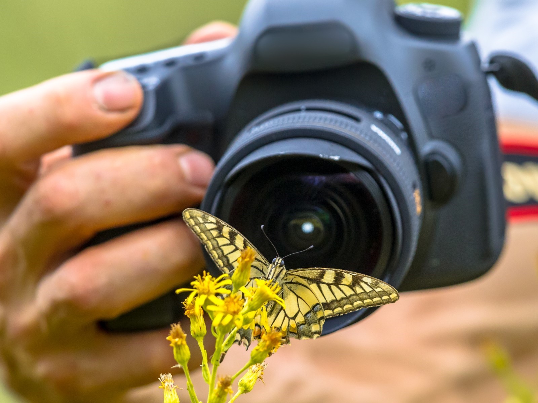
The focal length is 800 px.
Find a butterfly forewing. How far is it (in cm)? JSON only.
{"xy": [345, 289], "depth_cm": 21.3}
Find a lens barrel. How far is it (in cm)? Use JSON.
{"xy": [322, 190], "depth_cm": 27.2}
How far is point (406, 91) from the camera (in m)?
0.386
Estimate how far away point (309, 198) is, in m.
0.273
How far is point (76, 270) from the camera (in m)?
0.402
